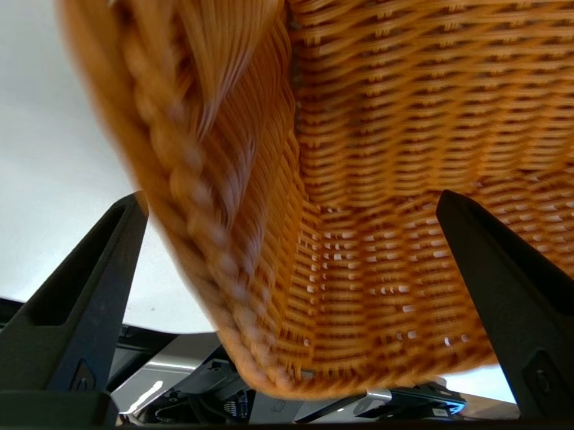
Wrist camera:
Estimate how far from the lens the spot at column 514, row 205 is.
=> 0.208 m
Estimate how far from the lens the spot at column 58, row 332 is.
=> 0.070 m
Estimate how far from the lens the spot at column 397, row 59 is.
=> 0.154 m
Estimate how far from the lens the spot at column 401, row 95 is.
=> 0.165 m
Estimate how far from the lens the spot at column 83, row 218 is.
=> 0.188 m
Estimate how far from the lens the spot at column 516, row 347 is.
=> 0.088 m
